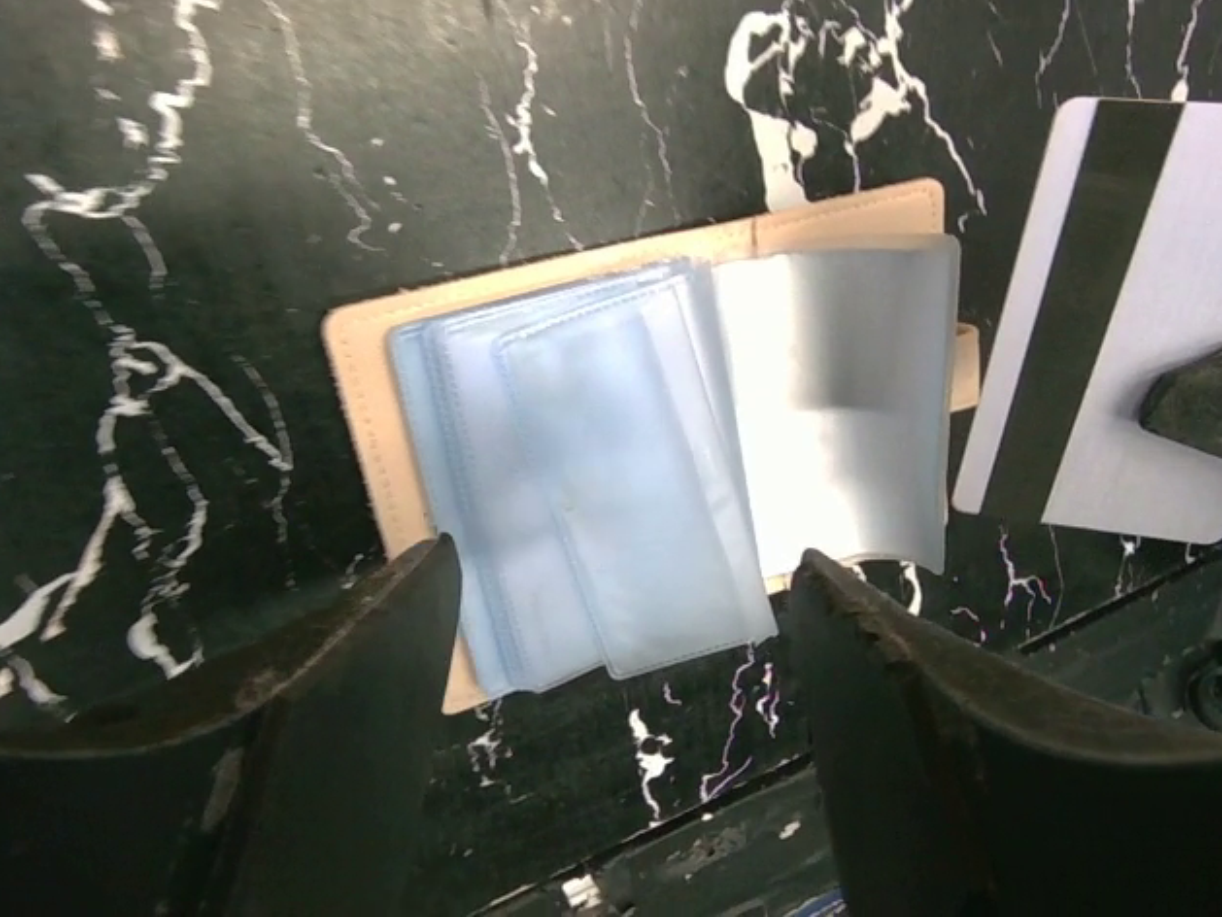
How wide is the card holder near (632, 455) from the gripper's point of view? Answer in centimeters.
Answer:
~4.8 centimeters
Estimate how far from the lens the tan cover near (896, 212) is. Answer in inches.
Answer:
~8.5 inches
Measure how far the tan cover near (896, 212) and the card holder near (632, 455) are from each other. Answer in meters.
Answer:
~0.093 meters
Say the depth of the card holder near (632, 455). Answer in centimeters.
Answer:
~20.1 centimeters
